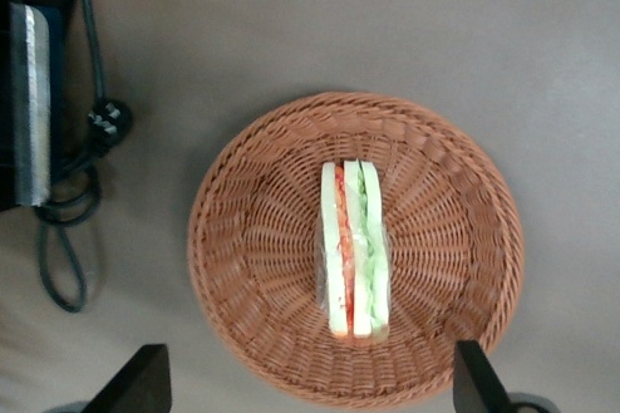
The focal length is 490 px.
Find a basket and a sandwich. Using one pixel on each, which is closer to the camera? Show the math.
Basket: pixel (458, 256), depth ≈ 46.2 cm
Sandwich: pixel (353, 249), depth ≈ 38.6 cm
Depths: 38.6 < 46.2
Closer: sandwich
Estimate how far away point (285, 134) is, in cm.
42.0
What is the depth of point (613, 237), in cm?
46.1
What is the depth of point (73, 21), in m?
0.442
